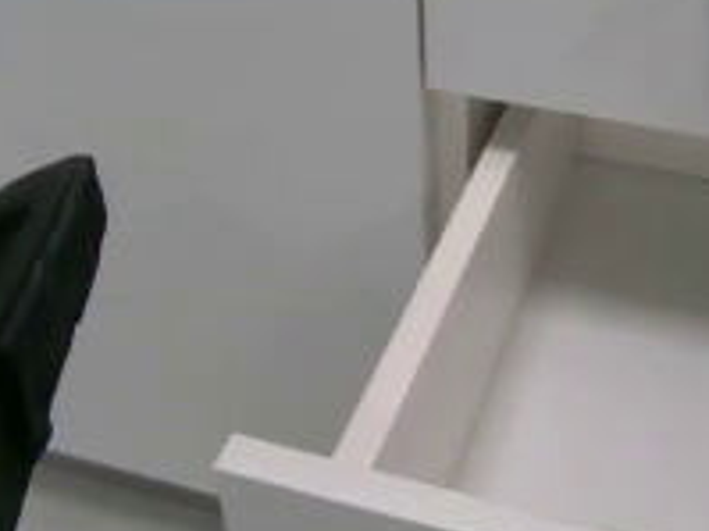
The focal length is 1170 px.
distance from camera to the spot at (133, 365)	0.852 metres.
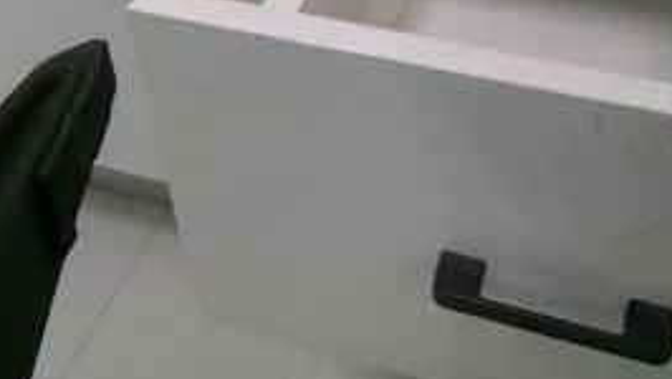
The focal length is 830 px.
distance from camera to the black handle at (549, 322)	0.350 metres.
